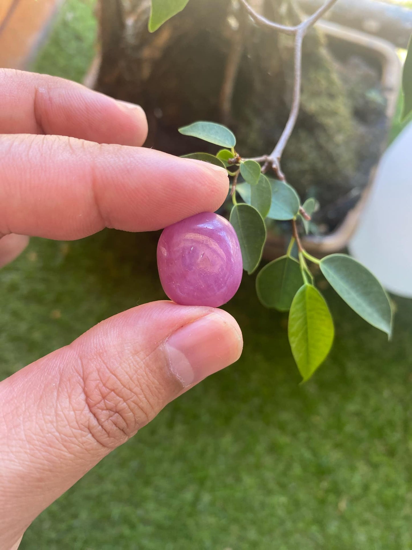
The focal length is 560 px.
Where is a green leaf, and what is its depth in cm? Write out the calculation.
Pixel: (310, 329)
Edges: (308, 284), (310, 376)
Apparent span = sqrt((310 - 308)^2 + (376 - 284)^2) = 92 px
Physical span: about 2.4 cm
Depth = focal length * physical span / apparent span = 560 * 2.4 / 92 = 14.6 cm
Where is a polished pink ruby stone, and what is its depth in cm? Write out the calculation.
Pixel: (200, 261)
Edges: (199, 214), (201, 304)
Apparent span = sqrt((201 - 199)^2 + (304 - 214)^2) = 90 px
Physical span: about 2.1 cm
Depth = focal length * physical span / apparent span = 560 * 2.1 / 90 = 13.1 cm
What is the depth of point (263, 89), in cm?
21.9
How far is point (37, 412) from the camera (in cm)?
13.0
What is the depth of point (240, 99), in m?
0.222
